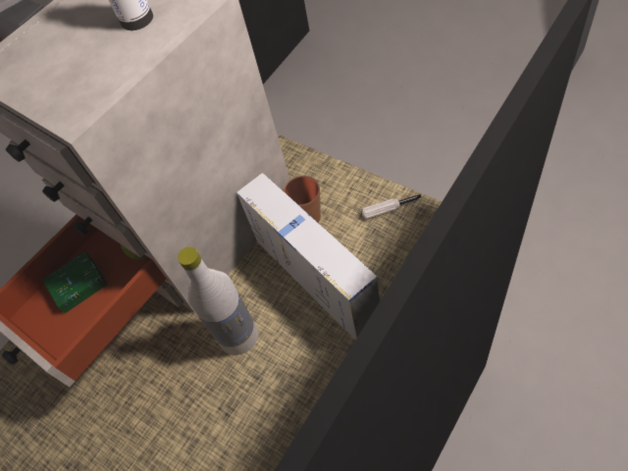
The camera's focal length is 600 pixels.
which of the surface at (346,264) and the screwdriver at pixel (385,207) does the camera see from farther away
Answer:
Farther: the screwdriver at pixel (385,207)
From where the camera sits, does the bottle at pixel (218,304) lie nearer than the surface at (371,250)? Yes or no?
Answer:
yes
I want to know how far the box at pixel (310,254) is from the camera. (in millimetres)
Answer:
It's about 991 mm away.
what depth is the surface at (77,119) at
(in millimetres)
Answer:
Close to 765 mm.
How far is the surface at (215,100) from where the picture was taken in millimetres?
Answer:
It's about 926 mm away.
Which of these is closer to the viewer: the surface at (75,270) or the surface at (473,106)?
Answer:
The surface at (75,270) sits closer.
